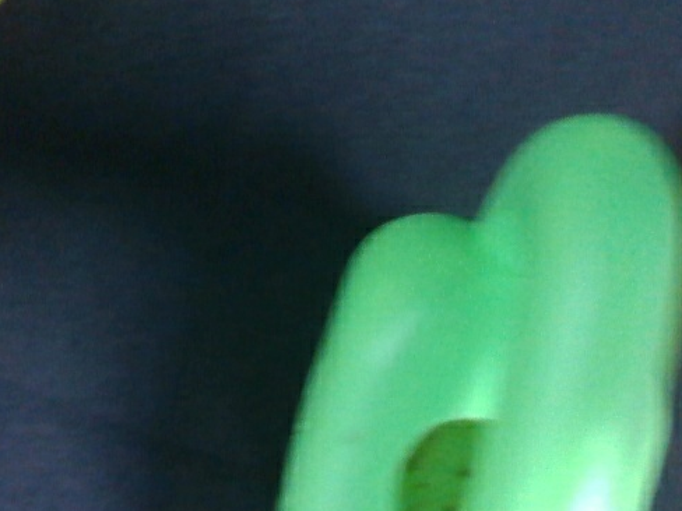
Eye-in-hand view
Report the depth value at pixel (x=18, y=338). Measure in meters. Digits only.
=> 0.225
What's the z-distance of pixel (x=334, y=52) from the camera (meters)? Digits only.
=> 0.227
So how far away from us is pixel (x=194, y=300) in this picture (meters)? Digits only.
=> 0.225
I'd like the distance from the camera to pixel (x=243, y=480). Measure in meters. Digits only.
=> 0.225
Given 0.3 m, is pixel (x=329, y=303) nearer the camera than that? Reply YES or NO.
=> YES
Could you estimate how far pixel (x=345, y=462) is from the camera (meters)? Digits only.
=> 0.151
